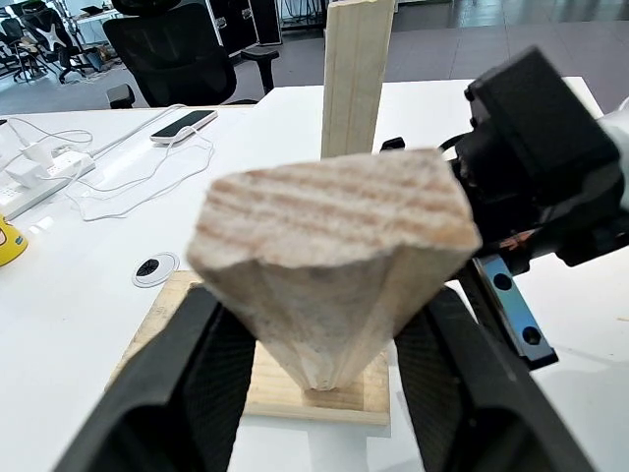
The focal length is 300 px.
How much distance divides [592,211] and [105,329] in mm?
357

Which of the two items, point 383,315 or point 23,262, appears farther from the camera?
point 23,262

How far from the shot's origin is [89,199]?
0.427 meters

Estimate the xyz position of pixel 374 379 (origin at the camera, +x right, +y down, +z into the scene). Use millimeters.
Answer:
(37, 83, 203)

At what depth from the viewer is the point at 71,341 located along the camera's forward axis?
0.273m

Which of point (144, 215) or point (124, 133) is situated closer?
point (144, 215)

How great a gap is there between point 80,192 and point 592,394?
0.626m

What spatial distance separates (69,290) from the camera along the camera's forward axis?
314 millimetres

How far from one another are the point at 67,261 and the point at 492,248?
428mm

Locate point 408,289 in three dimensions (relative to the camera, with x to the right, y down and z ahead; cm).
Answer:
(1.8, 0.7, 6.1)

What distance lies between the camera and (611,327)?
23.7 centimetres

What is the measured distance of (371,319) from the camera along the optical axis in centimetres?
6.8

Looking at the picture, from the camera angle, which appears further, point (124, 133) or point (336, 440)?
point (124, 133)

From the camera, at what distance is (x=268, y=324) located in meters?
0.072

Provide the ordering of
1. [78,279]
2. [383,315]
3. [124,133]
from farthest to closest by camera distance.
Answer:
1. [124,133]
2. [78,279]
3. [383,315]

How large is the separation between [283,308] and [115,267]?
345 mm

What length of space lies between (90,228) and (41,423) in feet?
0.788

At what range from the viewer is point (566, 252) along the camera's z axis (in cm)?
13.3

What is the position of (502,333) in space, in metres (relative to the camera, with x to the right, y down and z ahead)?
(0.077, 0.033, 0.127)

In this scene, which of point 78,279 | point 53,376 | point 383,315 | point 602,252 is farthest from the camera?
point 78,279

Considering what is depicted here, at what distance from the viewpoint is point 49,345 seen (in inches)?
10.70

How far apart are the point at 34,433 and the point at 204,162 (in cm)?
37.5

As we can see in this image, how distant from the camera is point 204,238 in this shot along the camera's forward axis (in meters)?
0.056
